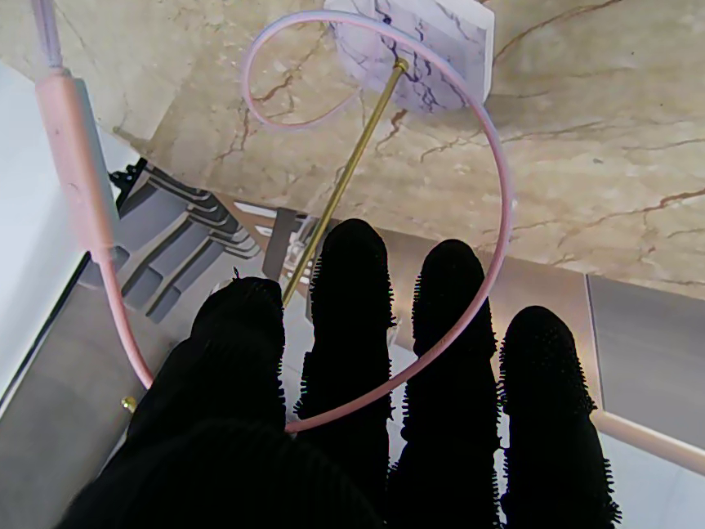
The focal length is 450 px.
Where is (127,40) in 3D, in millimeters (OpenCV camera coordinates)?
(-205, -203, 402)

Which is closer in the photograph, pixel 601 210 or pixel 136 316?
pixel 601 210

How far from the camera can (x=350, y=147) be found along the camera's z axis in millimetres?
405

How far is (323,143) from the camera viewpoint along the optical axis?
42.3 centimetres

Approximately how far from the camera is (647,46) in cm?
19.2

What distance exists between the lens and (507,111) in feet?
0.881

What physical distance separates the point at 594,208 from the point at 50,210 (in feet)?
5.359

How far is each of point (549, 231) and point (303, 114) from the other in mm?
233

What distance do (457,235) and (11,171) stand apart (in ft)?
4.832

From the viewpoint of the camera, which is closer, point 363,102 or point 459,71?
point 459,71

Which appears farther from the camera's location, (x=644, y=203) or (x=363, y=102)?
(x=363, y=102)

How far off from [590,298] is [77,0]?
1.800 feet

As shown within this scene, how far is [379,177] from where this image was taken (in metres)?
0.440

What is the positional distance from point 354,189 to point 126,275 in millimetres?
636

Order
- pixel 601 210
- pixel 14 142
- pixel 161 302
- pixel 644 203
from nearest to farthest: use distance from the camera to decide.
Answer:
1. pixel 644 203
2. pixel 601 210
3. pixel 161 302
4. pixel 14 142

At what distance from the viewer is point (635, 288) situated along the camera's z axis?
1.433 feet

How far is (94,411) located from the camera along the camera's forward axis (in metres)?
0.842

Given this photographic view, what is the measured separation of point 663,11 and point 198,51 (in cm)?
32.1

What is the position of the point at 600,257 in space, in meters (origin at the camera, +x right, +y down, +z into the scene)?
(0.211, -0.005, 0.388)

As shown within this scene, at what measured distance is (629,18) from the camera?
0.185m

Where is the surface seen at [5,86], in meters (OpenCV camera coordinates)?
(-1.023, -0.524, 1.277)

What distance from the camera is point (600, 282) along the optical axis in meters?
0.456

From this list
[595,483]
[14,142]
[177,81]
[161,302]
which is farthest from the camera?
[14,142]
